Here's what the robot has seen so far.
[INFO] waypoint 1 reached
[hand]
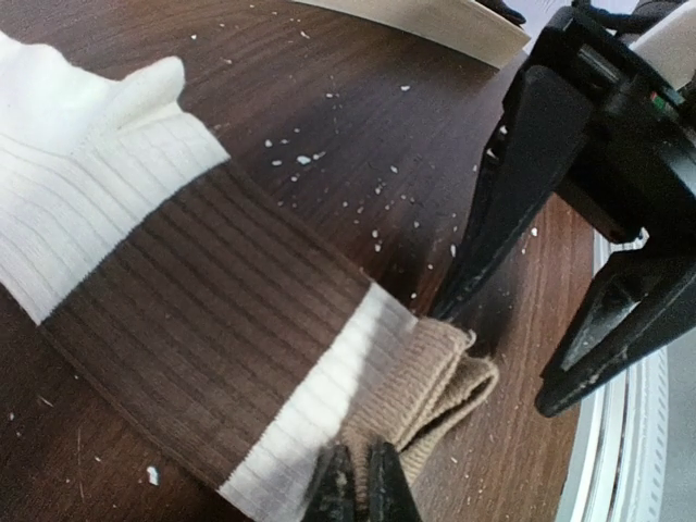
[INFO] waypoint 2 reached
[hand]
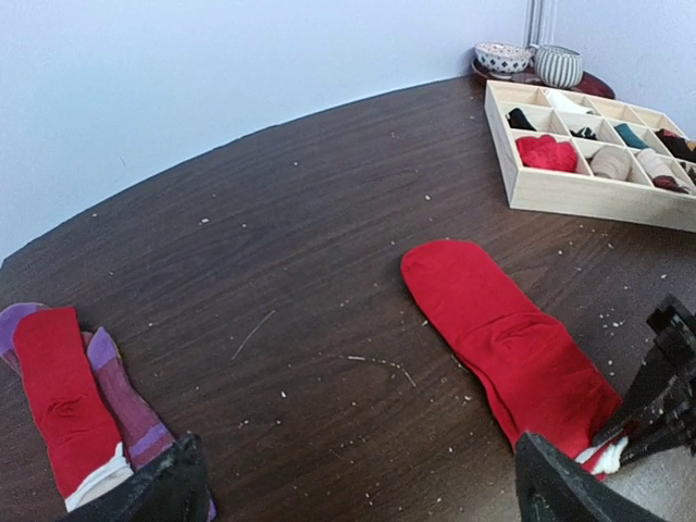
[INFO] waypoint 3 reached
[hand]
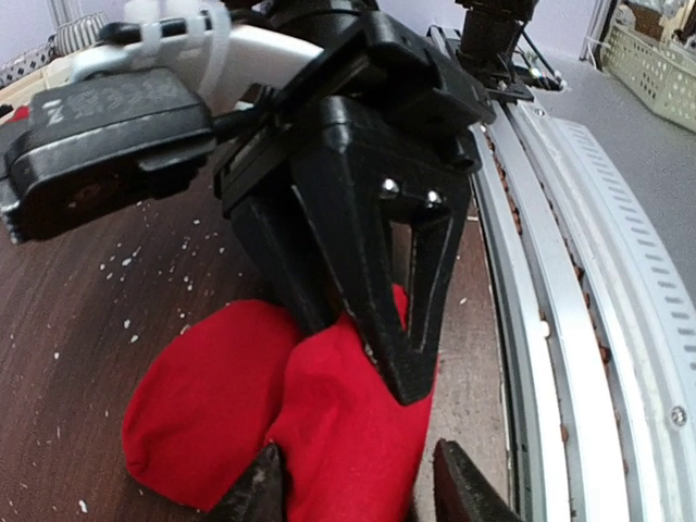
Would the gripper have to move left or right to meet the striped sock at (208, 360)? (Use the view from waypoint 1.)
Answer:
Left.
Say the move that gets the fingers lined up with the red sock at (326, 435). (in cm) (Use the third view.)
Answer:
Left by 0.9 cm and up by 1.3 cm.
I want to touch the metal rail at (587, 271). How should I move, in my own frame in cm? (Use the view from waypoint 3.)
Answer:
Right by 12.3 cm, up by 1.4 cm and forward by 9.6 cm.
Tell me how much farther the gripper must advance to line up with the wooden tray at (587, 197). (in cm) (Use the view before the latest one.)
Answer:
27.5 cm.
